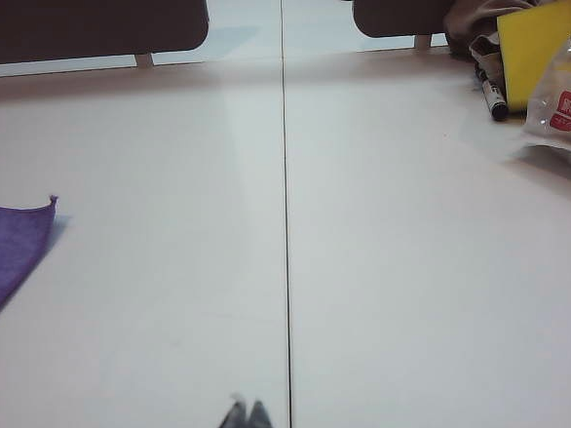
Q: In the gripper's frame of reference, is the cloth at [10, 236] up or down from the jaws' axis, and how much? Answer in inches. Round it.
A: down 4
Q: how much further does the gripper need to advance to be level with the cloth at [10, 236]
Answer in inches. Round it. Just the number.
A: 9
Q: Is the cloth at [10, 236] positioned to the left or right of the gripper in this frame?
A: left
